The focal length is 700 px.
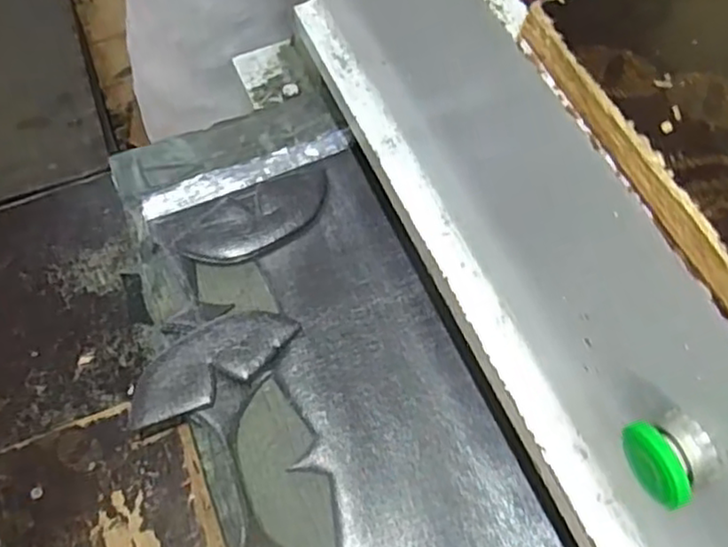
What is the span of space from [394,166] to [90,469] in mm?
325

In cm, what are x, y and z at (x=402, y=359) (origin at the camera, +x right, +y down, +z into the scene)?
(3.1, 6.8, 55.7)

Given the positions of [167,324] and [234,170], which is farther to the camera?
[234,170]

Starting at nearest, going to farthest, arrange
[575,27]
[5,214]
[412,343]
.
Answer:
[575,27] < [412,343] < [5,214]

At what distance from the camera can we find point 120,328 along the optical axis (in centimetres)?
61.5

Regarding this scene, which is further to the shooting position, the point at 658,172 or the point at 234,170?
the point at 234,170

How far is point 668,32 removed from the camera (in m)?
0.289

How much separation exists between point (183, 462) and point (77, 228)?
27.7 centimetres

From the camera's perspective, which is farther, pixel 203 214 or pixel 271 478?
pixel 203 214

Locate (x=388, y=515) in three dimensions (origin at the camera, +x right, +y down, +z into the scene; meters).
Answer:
(0.018, 0.173, 0.499)

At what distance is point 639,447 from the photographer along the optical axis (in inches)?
11.71

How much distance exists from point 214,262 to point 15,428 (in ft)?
0.681

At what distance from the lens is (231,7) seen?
103.8 centimetres

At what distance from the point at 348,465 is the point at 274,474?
5.8cm

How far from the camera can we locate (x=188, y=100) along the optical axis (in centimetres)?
117.6

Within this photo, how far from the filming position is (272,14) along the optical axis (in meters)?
1.041

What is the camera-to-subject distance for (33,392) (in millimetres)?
588

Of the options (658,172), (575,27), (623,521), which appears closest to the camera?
(658,172)

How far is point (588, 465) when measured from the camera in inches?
16.30

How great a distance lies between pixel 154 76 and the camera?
116.2cm

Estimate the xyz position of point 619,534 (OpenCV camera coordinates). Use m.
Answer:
(0.146, 0.149, 0.397)

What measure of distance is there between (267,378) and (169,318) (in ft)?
0.332

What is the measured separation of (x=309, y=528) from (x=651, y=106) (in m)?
0.374
